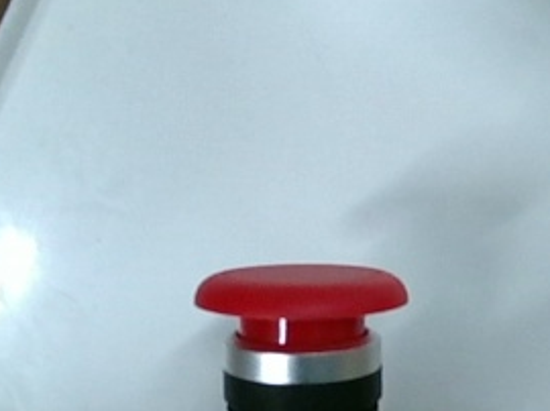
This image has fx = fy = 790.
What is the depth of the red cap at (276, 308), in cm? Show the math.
Actual size ≈ 3.5 cm
Edges: (202, 308), (394, 308)
Size in pixels = 394 - 202 = 192 px
Depth = focal length × actual size / size in pixels = 790 × 3.5 / 192 = 14.4 cm
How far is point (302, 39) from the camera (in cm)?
18.5
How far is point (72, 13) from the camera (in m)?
0.18
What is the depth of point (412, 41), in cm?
18.5
